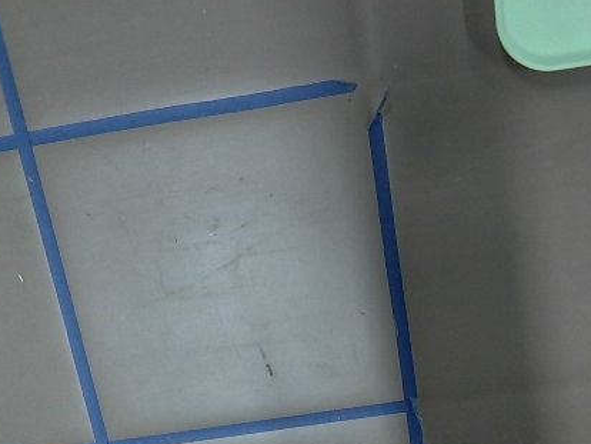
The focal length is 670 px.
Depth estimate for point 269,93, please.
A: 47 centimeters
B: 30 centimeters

A

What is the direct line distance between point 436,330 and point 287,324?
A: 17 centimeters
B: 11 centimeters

B

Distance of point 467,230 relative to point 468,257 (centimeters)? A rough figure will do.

2 centimeters

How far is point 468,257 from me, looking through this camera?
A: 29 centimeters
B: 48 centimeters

B

